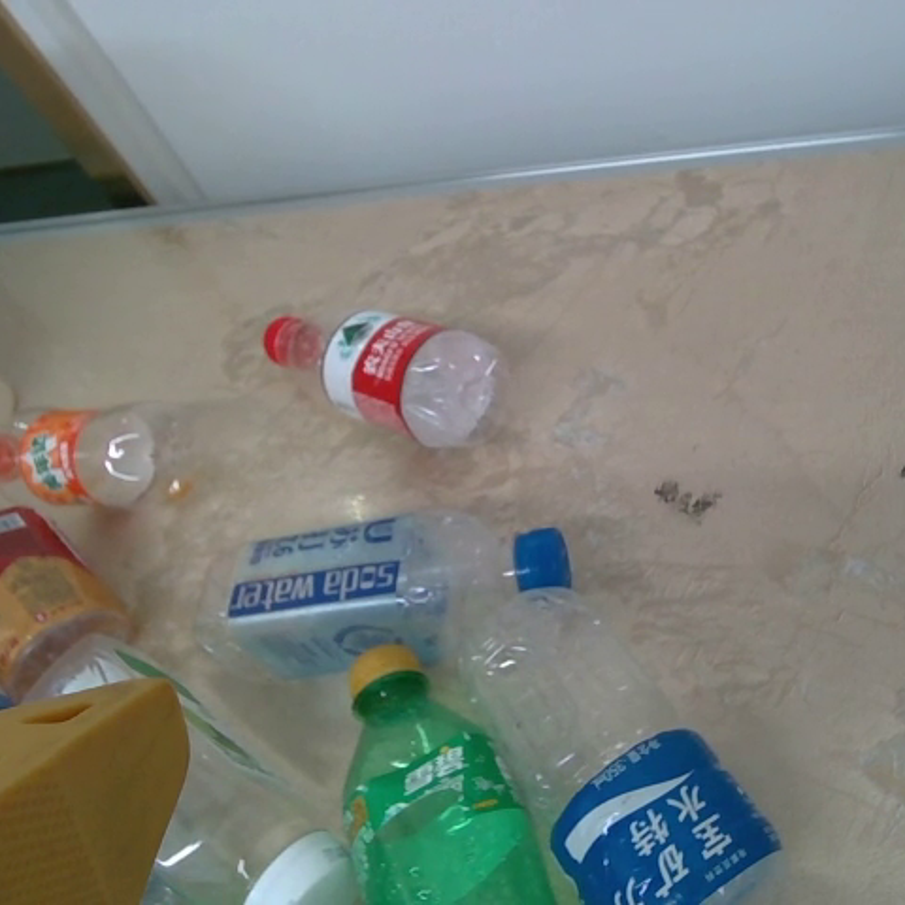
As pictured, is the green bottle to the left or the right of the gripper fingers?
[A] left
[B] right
[A] left
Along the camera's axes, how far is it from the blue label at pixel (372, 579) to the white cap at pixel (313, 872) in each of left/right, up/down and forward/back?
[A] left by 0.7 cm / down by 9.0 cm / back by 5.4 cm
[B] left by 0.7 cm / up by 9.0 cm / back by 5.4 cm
[A] left by 0.7 cm / down by 9.0 cm / back by 5.4 cm
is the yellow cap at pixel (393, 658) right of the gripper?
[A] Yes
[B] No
[B] No
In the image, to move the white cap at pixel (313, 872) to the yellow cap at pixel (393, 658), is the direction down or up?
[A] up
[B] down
[A] up
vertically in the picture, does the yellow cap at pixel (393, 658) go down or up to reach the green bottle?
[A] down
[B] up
[A] down
